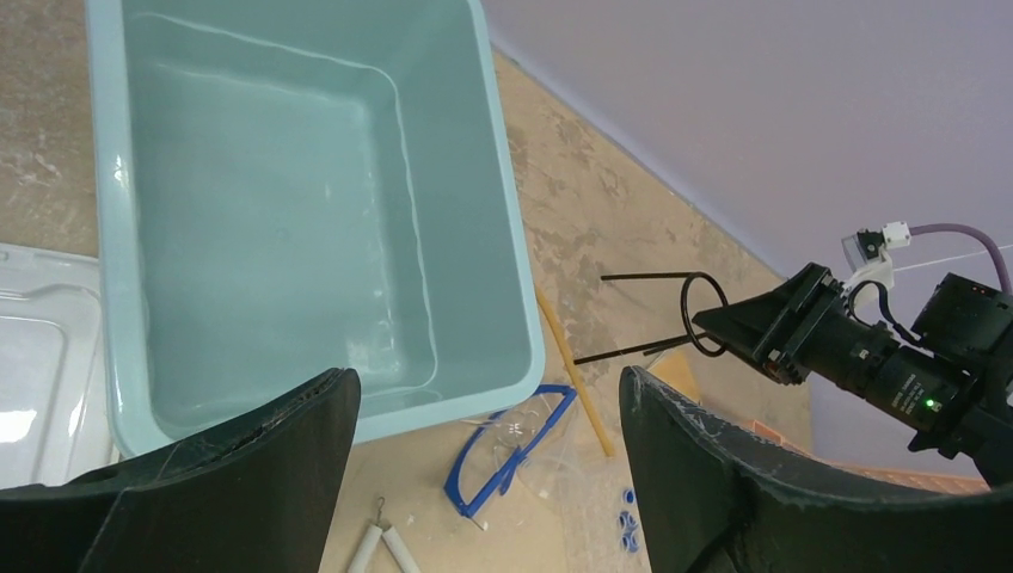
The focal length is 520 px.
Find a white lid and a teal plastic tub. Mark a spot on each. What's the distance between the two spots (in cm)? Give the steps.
White lid: pixel (54, 429), depth ≈ 26.7 cm
Teal plastic tub: pixel (314, 250), depth ≈ 38.6 cm
Gap in the image plane ≈ 13.8 cm
Depth gap = 38.6 - 26.7 = 11.9 cm
Straight-line distance = √(gap in the image plane² + depth gap²) = √(13.8² + 11.9²) = 18.2 cm
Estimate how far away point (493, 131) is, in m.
0.341
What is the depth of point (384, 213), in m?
0.426
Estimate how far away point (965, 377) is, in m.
0.368
